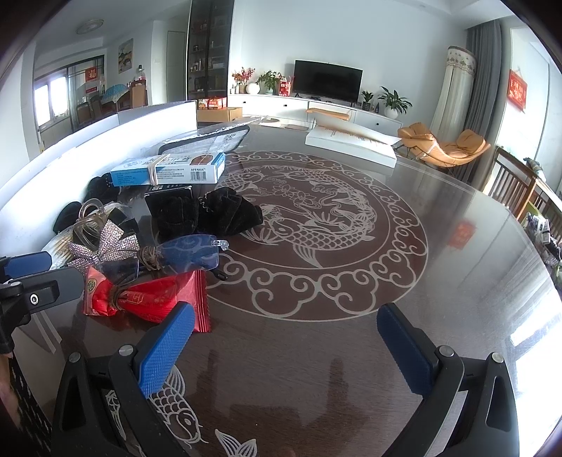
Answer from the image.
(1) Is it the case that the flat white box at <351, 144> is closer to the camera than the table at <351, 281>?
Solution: no
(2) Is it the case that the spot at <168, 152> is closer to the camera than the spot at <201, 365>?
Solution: no
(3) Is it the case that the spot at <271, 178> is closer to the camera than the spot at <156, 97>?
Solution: yes
